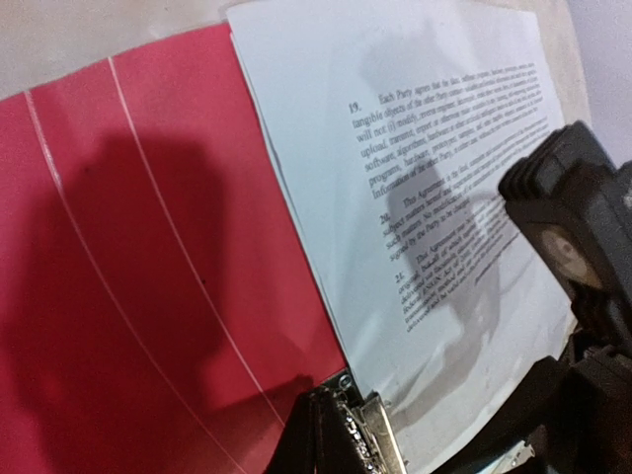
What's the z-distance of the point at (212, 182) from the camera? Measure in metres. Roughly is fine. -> about 0.08 metres
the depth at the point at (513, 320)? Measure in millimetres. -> about 180 millimetres
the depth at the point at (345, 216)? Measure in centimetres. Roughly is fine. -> about 10 centimetres
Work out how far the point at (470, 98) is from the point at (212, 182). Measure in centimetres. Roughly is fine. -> about 12 centimetres
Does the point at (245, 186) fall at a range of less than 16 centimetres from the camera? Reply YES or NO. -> YES
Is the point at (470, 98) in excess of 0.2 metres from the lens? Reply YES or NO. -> NO
